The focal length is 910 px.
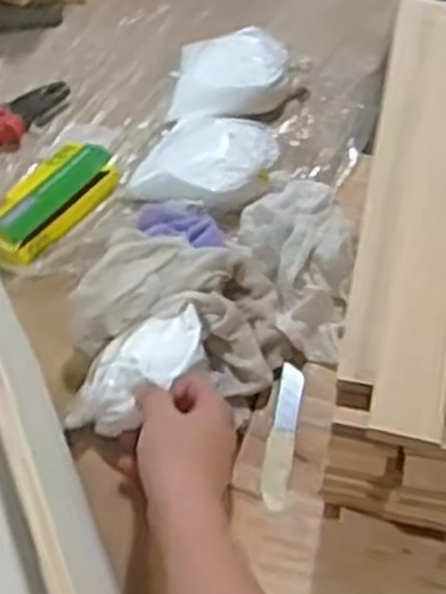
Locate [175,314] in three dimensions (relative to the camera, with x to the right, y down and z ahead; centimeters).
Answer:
(-3.6, 1.3, 69.9)

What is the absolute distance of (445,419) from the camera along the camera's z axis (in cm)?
49.6

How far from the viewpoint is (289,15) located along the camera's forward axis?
96.2cm

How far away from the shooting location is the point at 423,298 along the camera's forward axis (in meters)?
0.540

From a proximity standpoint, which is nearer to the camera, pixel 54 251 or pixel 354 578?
pixel 354 578

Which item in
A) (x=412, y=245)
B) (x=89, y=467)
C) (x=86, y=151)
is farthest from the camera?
(x=86, y=151)

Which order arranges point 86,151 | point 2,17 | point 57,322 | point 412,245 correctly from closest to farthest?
point 412,245 → point 57,322 → point 86,151 → point 2,17

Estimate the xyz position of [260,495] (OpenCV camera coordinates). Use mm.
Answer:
(26, 137, 643)

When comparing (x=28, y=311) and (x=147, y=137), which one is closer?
(x=28, y=311)

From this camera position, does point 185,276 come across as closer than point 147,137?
Yes

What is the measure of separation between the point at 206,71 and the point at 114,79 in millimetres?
119

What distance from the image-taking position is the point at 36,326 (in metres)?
0.736

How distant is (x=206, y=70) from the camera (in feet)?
2.787

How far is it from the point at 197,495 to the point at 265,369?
17.2 cm

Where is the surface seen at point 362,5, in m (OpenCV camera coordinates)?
(0.151, -0.317, 0.967)

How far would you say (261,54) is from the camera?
0.845 m

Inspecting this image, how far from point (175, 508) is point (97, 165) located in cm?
37.5

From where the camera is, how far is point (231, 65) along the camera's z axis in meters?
0.844

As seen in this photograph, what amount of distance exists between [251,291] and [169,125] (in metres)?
0.222

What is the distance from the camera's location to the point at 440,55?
0.660m

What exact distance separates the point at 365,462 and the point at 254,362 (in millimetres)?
163

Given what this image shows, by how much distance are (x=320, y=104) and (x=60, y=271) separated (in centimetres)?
30.1

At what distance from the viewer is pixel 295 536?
24.91 inches
